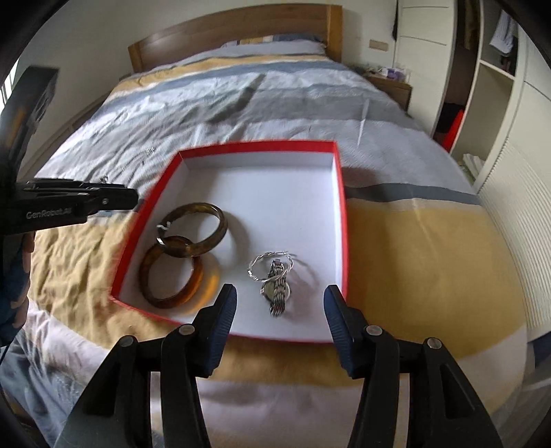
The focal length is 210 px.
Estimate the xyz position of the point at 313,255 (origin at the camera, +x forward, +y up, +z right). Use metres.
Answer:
(0.189, -0.018, 0.029)

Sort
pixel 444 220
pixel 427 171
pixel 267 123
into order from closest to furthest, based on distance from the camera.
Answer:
pixel 444 220 → pixel 427 171 → pixel 267 123

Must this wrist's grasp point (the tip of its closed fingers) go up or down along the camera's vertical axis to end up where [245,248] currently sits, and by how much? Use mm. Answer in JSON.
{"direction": "up", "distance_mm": 24}

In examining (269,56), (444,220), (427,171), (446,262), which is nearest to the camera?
(446,262)

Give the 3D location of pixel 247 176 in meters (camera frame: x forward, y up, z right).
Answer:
(0.253, 0.072, -0.041)

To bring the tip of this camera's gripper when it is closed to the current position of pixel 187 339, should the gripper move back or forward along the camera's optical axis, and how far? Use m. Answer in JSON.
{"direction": "back", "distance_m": 0.065}

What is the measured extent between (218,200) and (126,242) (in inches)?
4.53

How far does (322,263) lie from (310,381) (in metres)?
0.100

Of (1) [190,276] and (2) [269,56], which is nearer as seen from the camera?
(1) [190,276]

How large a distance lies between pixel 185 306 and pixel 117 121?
0.861 metres

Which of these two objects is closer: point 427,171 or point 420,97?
point 427,171

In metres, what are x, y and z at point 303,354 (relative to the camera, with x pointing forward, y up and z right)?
(0.137, -0.087, 0.017)

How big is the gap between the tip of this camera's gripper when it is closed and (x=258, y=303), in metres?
0.048

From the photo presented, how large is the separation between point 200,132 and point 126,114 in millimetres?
639

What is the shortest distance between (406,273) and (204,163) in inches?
10.57

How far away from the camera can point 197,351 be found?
6.2 cm

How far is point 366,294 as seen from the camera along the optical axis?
158mm

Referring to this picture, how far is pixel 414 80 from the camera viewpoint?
996 mm

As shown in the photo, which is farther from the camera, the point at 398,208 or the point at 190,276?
the point at 398,208

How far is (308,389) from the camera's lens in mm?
119

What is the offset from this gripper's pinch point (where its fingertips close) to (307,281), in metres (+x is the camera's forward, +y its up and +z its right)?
(0.046, -0.002, 0.021)

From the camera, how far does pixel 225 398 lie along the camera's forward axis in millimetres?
118

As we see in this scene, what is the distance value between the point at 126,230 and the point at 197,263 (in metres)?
0.126

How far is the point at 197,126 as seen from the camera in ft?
1.116

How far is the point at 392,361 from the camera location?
54 millimetres

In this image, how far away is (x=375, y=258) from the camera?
0.175 meters

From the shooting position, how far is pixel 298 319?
158 millimetres
